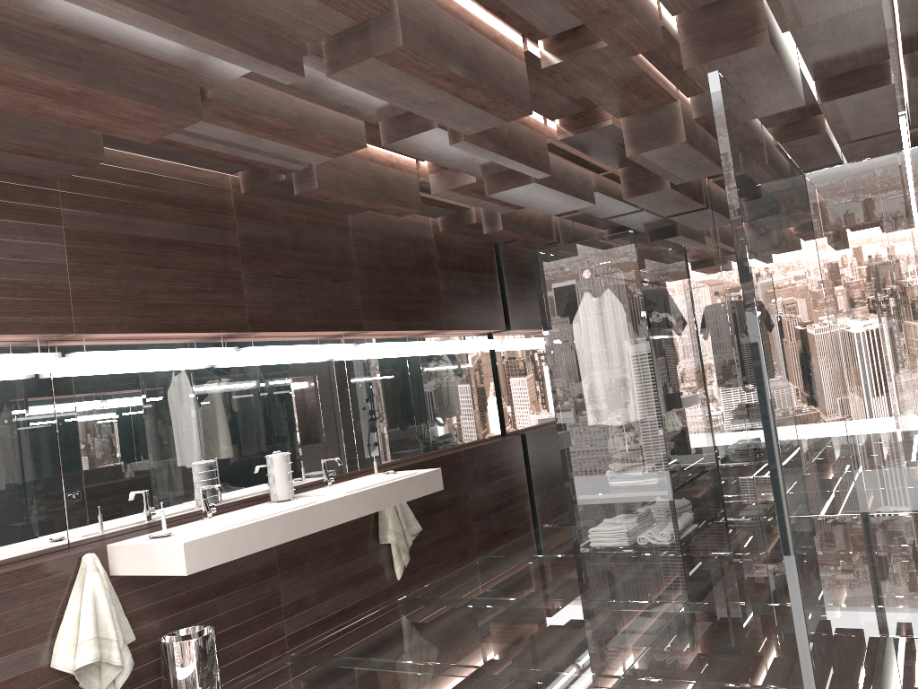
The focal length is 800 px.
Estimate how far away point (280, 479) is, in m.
4.169
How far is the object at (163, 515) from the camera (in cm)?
364.1
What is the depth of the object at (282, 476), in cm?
422.9
